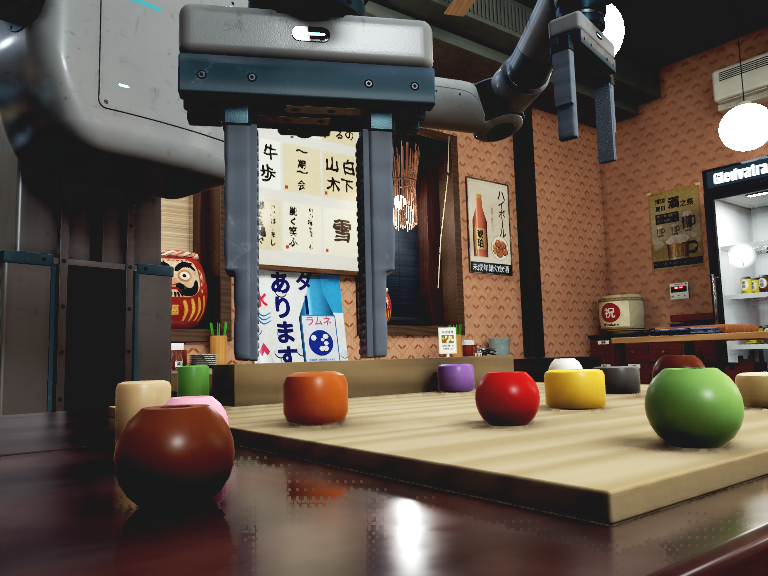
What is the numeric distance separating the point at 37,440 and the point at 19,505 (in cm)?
18.4

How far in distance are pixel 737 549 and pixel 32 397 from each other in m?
0.84

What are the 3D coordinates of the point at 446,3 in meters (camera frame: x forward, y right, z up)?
(3.709, 0.364, 1.657)

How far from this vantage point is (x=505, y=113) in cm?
118.7

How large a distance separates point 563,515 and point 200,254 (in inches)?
133.84

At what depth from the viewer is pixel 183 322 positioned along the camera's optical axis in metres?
3.15

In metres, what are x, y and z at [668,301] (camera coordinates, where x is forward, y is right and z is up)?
(5.037, 2.250, -0.107)

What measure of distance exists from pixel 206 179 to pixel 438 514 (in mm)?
732

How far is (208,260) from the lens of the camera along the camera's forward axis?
3418mm

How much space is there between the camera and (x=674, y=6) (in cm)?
424.7

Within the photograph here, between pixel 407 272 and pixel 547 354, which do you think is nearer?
pixel 407 272

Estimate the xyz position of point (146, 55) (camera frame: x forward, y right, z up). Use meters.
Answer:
(0.745, -0.278, 0.272)

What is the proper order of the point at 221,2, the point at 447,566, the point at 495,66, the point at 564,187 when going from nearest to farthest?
the point at 447,566 < the point at 221,2 < the point at 495,66 < the point at 564,187

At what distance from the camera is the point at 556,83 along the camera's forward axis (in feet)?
2.80

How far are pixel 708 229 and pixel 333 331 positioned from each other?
2542 millimetres

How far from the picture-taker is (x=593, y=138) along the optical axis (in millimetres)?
5568

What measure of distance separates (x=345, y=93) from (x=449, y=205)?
4.17 metres

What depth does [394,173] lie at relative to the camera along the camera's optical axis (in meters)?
4.42

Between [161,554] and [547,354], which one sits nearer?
[161,554]

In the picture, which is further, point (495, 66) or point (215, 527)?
point (495, 66)

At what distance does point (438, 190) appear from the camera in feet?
14.83

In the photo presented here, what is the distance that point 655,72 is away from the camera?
513.8cm

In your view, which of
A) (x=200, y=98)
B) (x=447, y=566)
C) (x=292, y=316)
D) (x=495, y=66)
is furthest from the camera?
(x=495, y=66)
